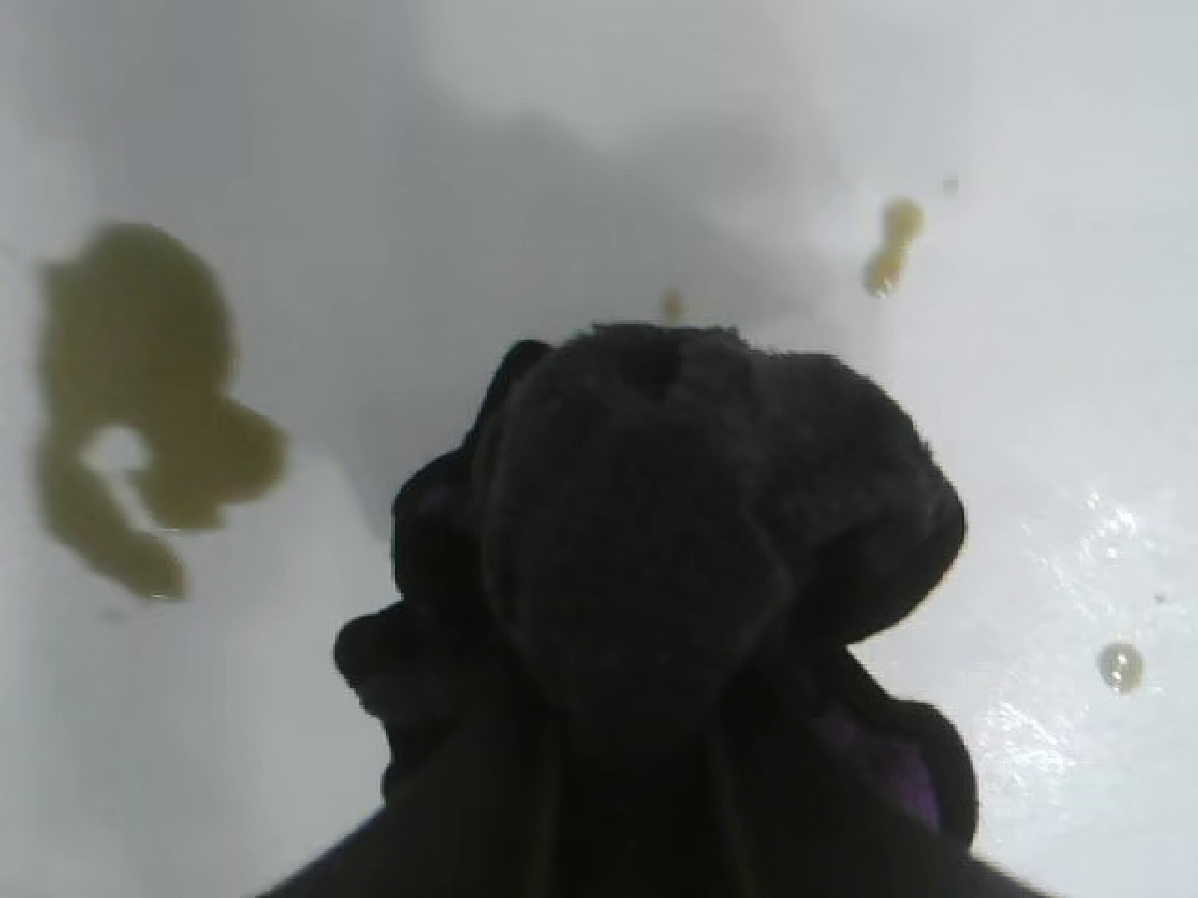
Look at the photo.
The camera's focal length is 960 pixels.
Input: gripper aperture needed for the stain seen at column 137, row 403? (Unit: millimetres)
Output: about 46 millimetres
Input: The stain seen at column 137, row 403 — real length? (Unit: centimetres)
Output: about 7.8 centimetres
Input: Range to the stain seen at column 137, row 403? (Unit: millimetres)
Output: about 197 millimetres
